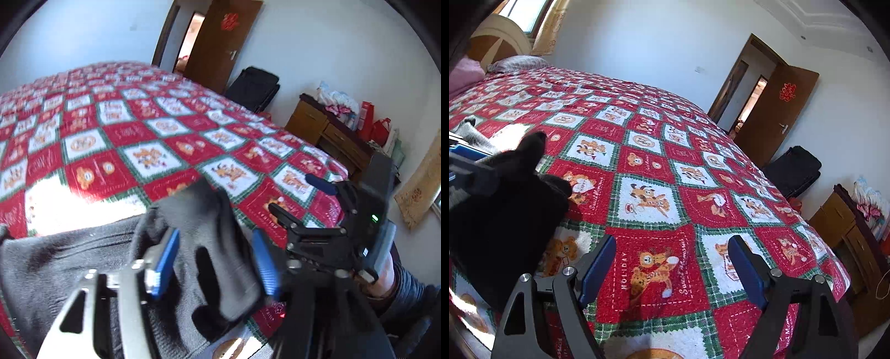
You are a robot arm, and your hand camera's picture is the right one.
Which one is less deep in the scene, the brown door seen at x=776, y=110 or the bed cover seen at x=669, y=165?
the bed cover
Which one is less deep in the scene, point x=725, y=299 or the black bag seen at x=793, y=168?
point x=725, y=299
Which one is less deep in the scene, point x=545, y=263 or point x=803, y=275?
point x=545, y=263
Which one is less deep in the scene, point x=671, y=94 or point x=752, y=105?
point x=671, y=94
Which one is less deep in the scene, point x=697, y=76 or point x=595, y=65?
point x=595, y=65
Could you tell me how far apart the bed cover seen at x=669, y=165 and the brown door seen at x=776, y=110 really are? (in m)
~2.59 m
So how far is point x=545, y=263 from the black bag seen at x=793, y=168? (in m)
~2.23 m
In three-dimensional space, how far apart are point x=595, y=65 and point x=725, y=299? (in m)
~2.56 m
